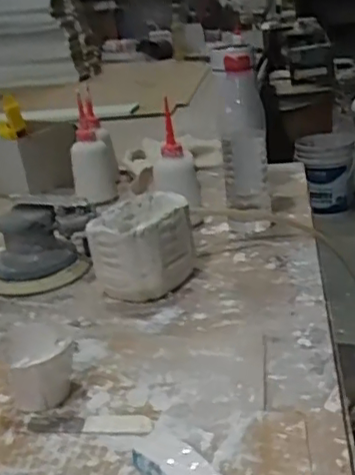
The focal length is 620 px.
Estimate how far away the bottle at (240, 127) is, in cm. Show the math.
Edge pixels: (232, 44), (252, 233)
Real size ≈ 23.7 cm
Size in pixels = sqrt((252 - 232)^2 + (233 - 44)^2) = 190 px
Depth = focal length * real size / size in pixels = 620 * 23.7 / 190 = 77.3 cm
